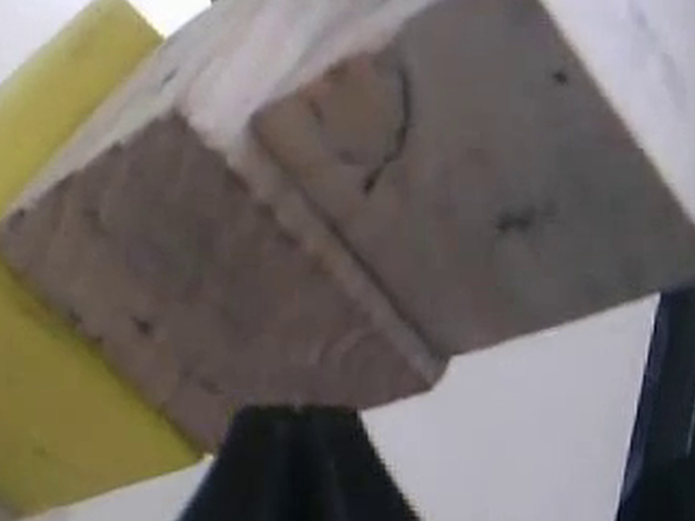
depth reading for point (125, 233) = 13.9 centimetres
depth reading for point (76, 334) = 15.7 centimetres
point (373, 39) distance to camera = 11.0 centimetres
